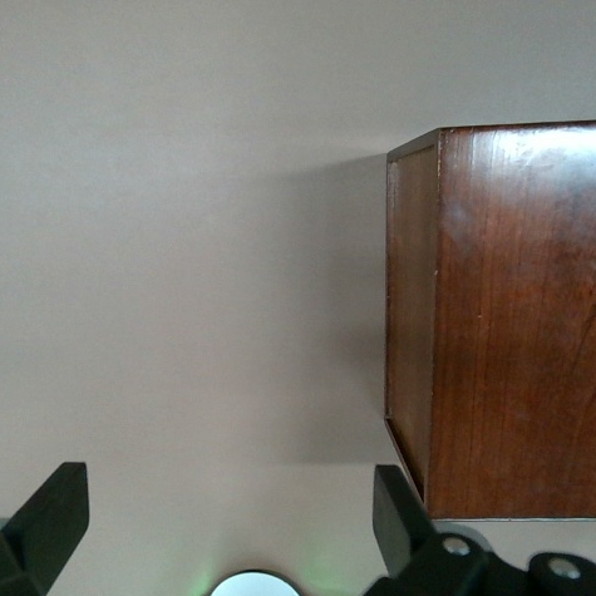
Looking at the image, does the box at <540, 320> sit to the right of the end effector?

yes

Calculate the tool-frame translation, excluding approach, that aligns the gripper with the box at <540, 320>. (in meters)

right: 0.24 meters and up: 0.03 meters

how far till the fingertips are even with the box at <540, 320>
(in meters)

0.24 meters

